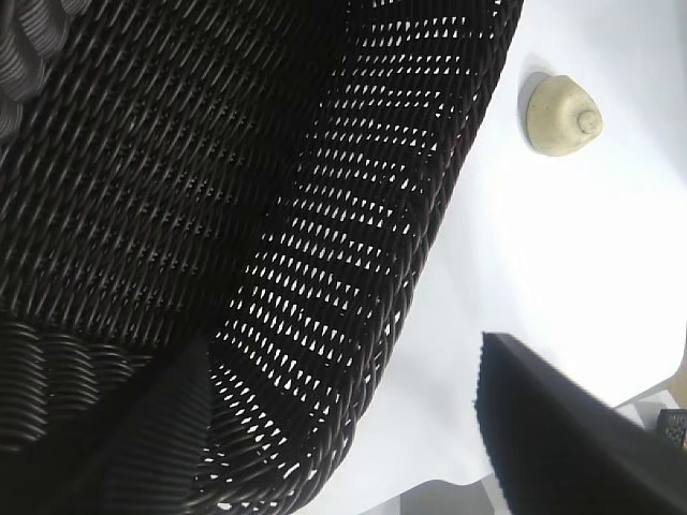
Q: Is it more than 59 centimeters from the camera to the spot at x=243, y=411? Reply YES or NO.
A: NO
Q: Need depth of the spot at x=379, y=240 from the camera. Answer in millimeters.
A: Roughly 266 millimeters from the viewpoint.
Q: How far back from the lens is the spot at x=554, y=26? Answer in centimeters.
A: The spot at x=554, y=26 sits about 46.1 centimeters away.
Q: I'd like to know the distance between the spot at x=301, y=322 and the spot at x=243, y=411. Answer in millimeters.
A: They're about 50 millimeters apart.
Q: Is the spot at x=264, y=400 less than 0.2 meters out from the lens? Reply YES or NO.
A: NO
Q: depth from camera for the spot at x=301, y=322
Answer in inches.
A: Around 10.9 inches.
